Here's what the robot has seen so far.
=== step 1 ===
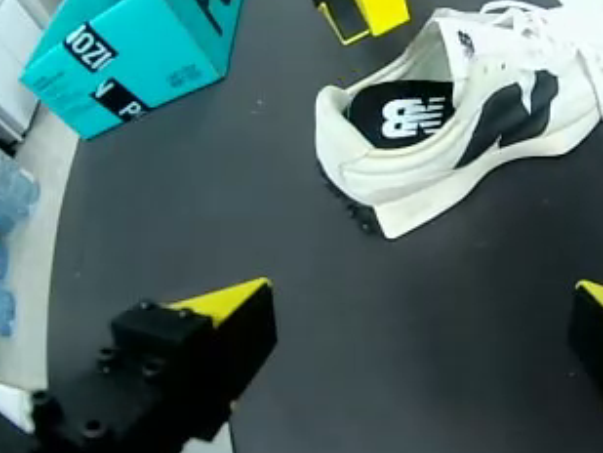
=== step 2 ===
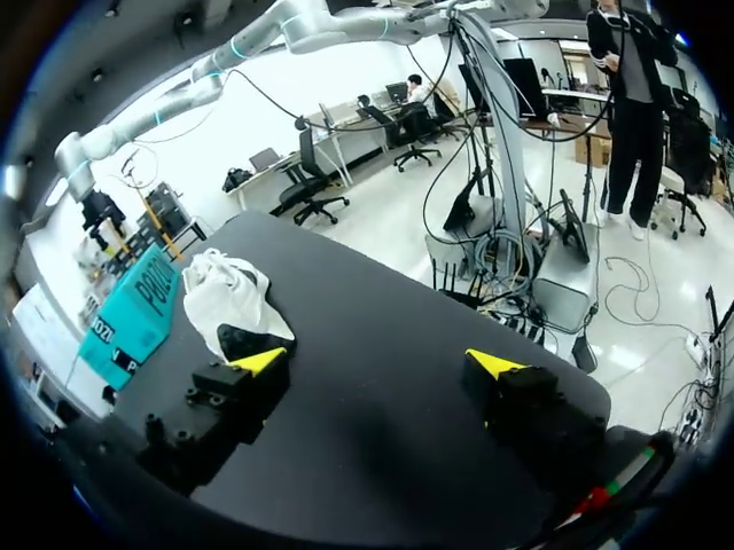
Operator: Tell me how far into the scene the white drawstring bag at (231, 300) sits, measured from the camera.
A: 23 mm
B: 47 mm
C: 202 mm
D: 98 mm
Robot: C: 202 mm
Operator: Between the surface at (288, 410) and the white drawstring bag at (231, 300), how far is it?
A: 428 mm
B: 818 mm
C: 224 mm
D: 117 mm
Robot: D: 117 mm
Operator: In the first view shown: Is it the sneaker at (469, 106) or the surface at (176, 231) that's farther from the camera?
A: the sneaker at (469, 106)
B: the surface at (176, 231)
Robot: B: the surface at (176, 231)
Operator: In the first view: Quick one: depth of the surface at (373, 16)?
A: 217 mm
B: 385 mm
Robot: A: 217 mm
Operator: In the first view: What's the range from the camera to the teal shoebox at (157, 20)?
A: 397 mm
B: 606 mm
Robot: A: 397 mm
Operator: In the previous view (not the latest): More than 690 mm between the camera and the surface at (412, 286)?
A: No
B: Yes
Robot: A: No
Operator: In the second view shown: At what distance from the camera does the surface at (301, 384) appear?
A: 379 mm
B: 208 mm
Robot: B: 208 mm
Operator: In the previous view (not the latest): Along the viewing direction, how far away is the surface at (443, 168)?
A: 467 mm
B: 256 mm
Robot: B: 256 mm
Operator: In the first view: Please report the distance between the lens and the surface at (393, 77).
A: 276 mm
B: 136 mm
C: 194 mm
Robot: A: 276 mm
